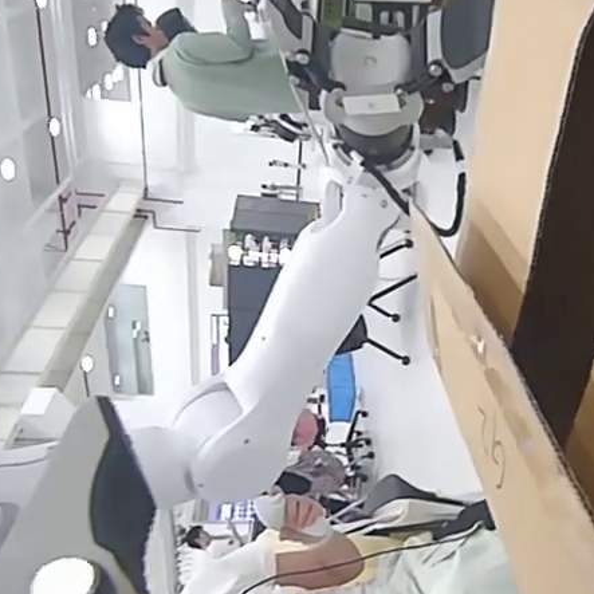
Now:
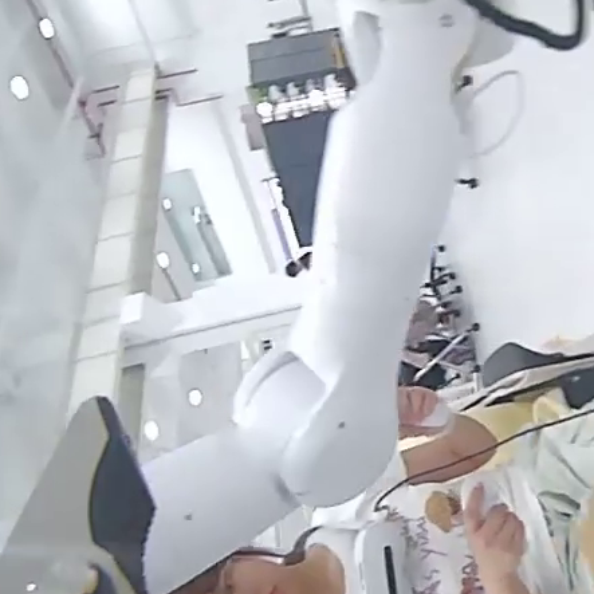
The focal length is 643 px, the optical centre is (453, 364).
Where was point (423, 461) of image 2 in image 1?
[293, 564]
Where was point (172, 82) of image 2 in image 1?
[155, 206]
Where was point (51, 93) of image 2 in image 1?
[35, 183]
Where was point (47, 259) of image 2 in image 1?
out of view
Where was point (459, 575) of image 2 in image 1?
out of view
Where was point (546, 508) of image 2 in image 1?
out of view
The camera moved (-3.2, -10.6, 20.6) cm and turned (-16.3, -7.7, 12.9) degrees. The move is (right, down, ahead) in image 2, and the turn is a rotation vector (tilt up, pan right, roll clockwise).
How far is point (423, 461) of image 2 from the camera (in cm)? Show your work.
Match in image 1: (293, 564)
Lens distortion: small
With the camera's turn undone = (293, 564) rotated by (16.3, 7.7, -12.9) degrees = (413, 393)
Shift in y = 393 - 461 = -68 px
Pixels from centre = 393 - 364 = 29 px
Depth = (focal length * move down - pixels from centre * move ahead) / shift = (643 * (-10.6) - 29 * 20.6) / (-68) = (-6815.8 - 597.4) / (-68) = -7413.2 / (-68) = 109.0 cm
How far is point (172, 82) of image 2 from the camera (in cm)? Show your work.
Match in image 1: (155, 206)
Lens distortion: small
With the camera's turn undone = (155, 206) rotated by (16.3, 7.7, -12.9) degrees = (181, 77)
Shift in x = 181 - 172 = 9 px, too small to triangulate
Depth ~ 588.8 cm
